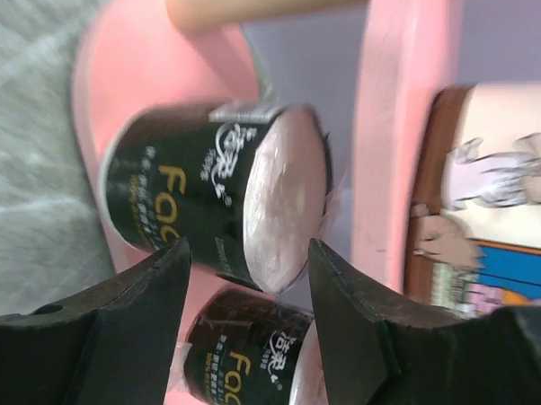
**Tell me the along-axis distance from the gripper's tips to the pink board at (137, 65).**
12.3 centimeters

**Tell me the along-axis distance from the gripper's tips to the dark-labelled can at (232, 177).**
2.5 centimeters

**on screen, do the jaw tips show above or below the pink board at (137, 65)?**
below

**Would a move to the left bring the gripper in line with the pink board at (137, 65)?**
yes

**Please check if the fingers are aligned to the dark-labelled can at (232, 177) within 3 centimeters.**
yes

